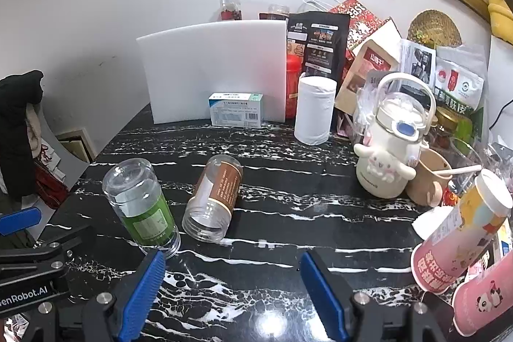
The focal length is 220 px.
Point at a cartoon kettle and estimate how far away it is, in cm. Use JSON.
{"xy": [386, 151], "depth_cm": 25.7}
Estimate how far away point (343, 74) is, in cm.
39.5
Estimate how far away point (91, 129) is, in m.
0.912
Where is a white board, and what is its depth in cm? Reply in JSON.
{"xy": [213, 67], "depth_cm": 46.2}
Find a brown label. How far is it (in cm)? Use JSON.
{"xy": [225, 184], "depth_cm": 30.1}
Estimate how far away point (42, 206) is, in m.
0.716
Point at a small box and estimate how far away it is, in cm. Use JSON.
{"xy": [235, 109], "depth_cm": 49.0}
